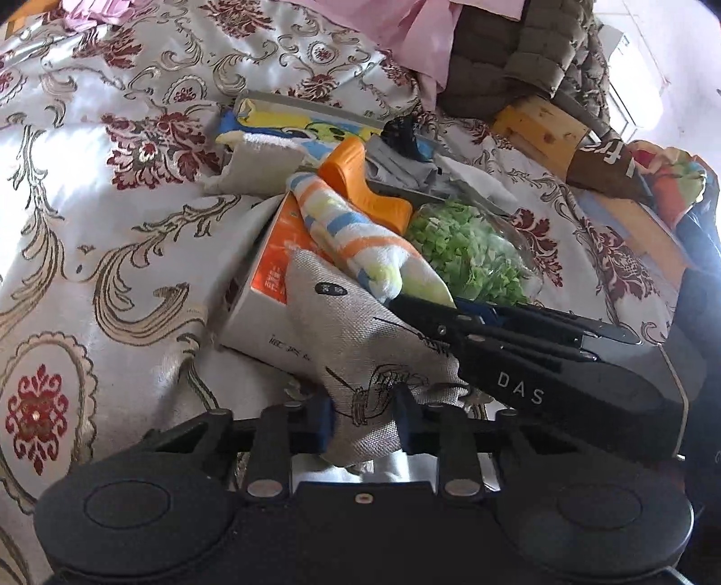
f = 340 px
### Taking 400 millimeters as the threshold, is the spot at [139, 194] beyond it from the camera? True or false?
False

### Can you measure the spot at [246, 66] to the spot at [96, 152] (mm)? Reply in plain English.
Between the spot at [246, 66] and the spot at [96, 152], the distance is 358 millimeters.

### I want the one farther from the camera, the spot at [96, 152] or the spot at [458, 233]. Reply in plain English.
Comparing the spot at [96, 152] with the spot at [458, 233], the object at greater depth is the spot at [458, 233].

